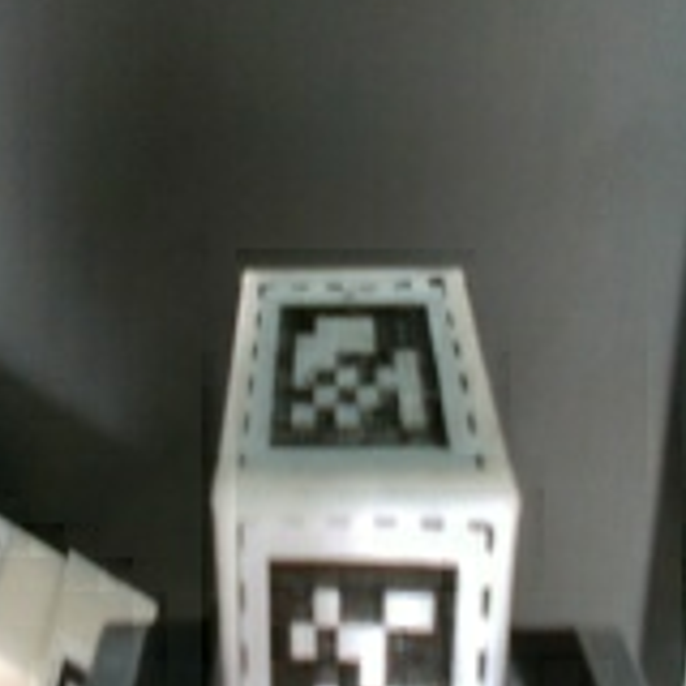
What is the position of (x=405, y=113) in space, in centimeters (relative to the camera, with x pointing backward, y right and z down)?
(-19.8, 1.8, -3.8)

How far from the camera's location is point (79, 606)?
21.0 cm

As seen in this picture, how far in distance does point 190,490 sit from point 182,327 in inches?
1.29

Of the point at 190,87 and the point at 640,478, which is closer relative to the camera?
the point at 190,87

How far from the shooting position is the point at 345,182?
200mm

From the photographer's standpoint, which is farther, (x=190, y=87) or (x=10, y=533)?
(x=10, y=533)

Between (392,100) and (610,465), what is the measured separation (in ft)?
0.346

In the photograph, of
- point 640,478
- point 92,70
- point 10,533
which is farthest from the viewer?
point 640,478

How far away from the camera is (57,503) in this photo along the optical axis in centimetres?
21.5

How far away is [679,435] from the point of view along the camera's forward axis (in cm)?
23.4

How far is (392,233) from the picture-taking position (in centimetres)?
20.6

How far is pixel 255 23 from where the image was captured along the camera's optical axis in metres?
0.187

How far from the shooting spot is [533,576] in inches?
9.52

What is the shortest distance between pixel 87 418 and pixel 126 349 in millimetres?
19

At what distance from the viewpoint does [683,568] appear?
24.8cm

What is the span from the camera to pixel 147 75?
0.187 meters

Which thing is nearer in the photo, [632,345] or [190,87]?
[190,87]

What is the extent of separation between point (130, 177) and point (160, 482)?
58mm

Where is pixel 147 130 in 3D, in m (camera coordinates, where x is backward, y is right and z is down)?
(-0.190, -0.056, -0.034)

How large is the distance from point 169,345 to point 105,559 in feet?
0.163

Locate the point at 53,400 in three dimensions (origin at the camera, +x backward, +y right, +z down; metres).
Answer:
(-0.207, -0.090, 0.010)

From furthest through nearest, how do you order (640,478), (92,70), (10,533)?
(640,478), (10,533), (92,70)
